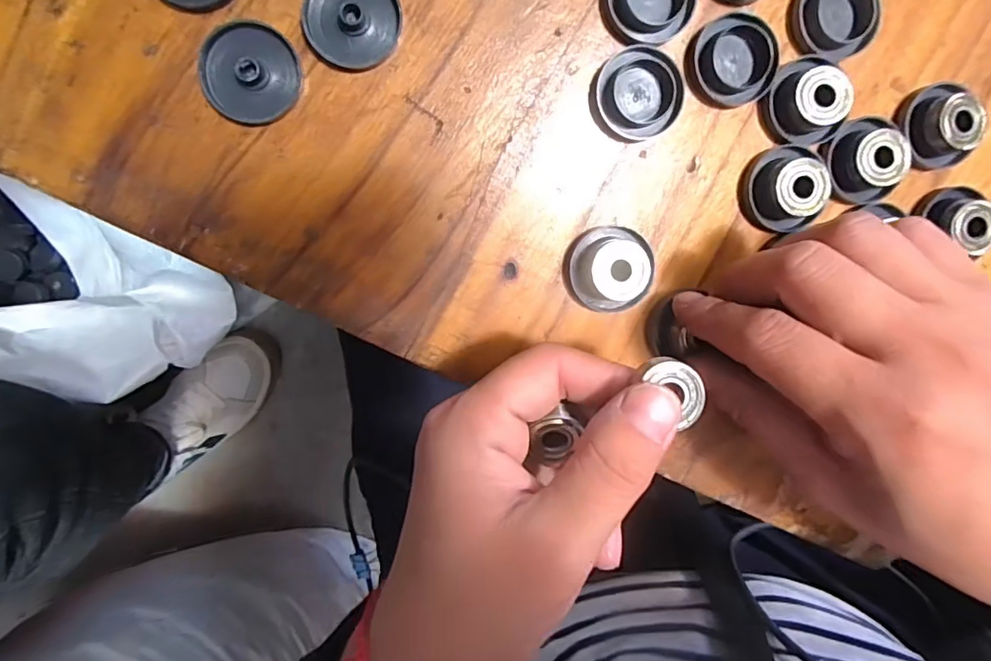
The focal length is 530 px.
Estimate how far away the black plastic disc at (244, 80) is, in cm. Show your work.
Edges: (248, 21), (248, 126)
True size ≈ 3.6 cm
Size in the image = 126 − 21 = 105 px
Distance = focal length × true size / size in the image = 530 × 3.6 / 105 = 18.2 cm
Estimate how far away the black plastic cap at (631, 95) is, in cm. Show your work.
Edges: (637, 47), (636, 142)
True size ≈ 3.5 cm
Size in the image = √((637 − 636)² + (142 − 47)²) = 95 px
Distance = focal length × true size / size in the image = 530 × 3.5 / 95 = 19.5 cm
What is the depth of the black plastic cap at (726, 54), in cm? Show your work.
Edges: (732, 13), (732, 108)
True size ≈ 3.6 cm
Size in the image = 108 − 13 = 95 px
Distance = focal length × true size / size in the image = 530 × 3.6 / 95 = 20.1 cm
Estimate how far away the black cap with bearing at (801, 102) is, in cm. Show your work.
Edges: (759, 102), (854, 101)
True size ≈ 3.6 cm
Size in the image = √((854 − 759)² + (102 − 101)²) = 95 px
Distance = focal length × true size / size in the image = 530 × 3.6 / 95 = 20.1 cm
